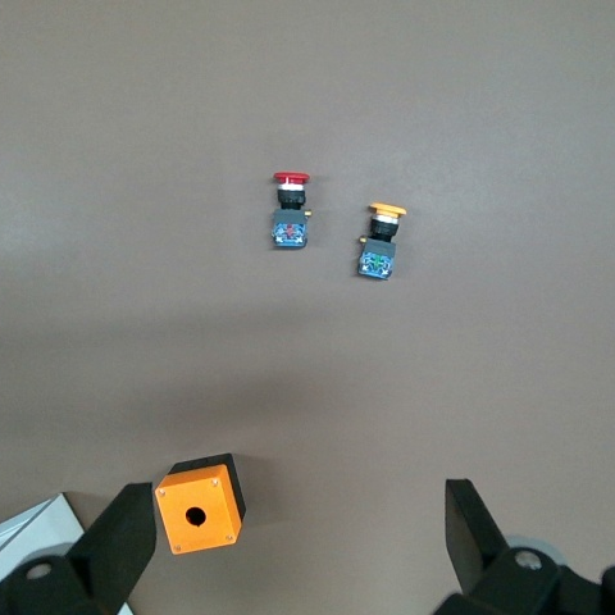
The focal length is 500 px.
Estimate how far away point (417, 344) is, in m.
0.562
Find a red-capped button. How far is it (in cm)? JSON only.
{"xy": [285, 176], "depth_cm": 51.3}
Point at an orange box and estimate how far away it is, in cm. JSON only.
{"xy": [203, 509], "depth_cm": 52.5}
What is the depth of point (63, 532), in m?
0.558
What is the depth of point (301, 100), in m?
0.528
